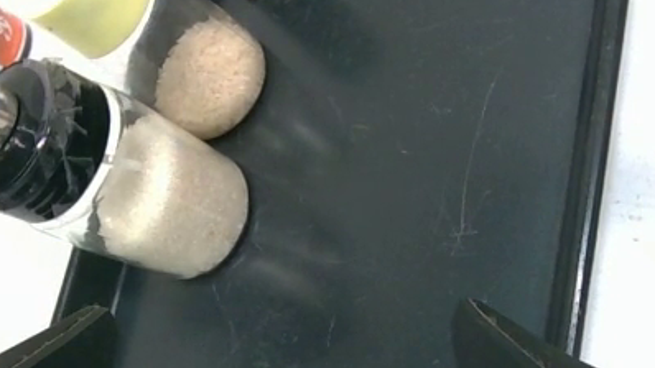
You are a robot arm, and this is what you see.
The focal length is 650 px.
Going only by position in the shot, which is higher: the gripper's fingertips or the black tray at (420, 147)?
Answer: the black tray at (420, 147)
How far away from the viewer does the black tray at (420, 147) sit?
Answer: 10.5 inches
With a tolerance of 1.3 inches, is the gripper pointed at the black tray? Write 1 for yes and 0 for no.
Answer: 0
